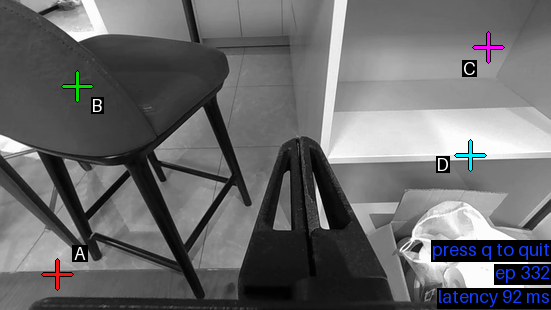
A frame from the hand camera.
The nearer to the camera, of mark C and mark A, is mark C.
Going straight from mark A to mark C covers 1.466 m.
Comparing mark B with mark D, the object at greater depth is mark D.
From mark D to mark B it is 0.719 m.
